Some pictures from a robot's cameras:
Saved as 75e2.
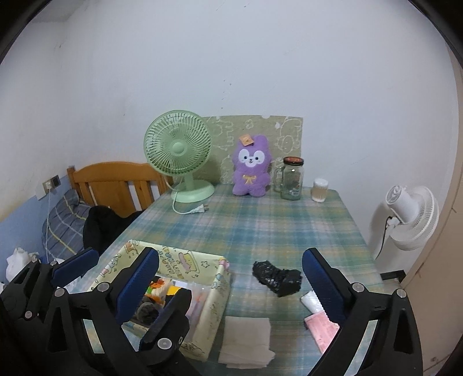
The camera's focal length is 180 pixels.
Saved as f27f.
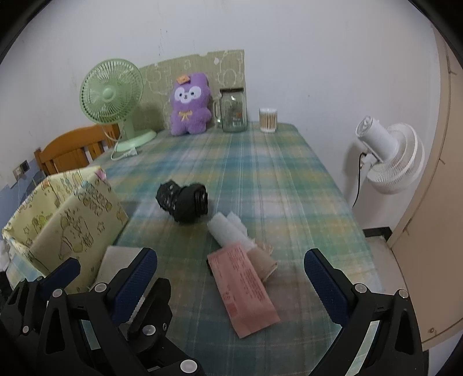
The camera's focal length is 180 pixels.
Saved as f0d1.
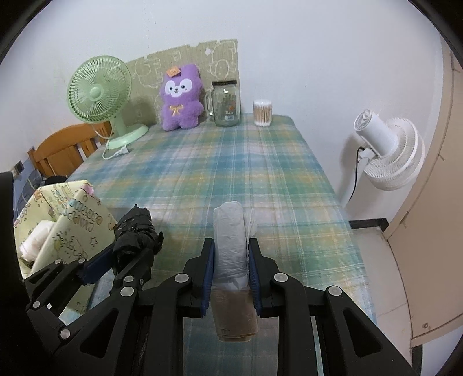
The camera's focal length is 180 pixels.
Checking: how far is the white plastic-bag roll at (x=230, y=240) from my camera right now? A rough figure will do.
4 in.

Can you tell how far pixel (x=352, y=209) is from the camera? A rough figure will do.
35 in.

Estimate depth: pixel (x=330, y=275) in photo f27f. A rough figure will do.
3 in.

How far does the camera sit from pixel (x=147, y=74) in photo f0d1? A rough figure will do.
19 in.

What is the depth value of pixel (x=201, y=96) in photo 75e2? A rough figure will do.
24 in.

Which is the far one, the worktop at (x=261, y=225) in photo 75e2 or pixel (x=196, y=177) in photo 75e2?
Pixel (x=196, y=177) in photo 75e2.

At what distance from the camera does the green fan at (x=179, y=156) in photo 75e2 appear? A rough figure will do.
20 in.

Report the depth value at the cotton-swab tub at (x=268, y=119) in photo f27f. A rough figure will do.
19 in.

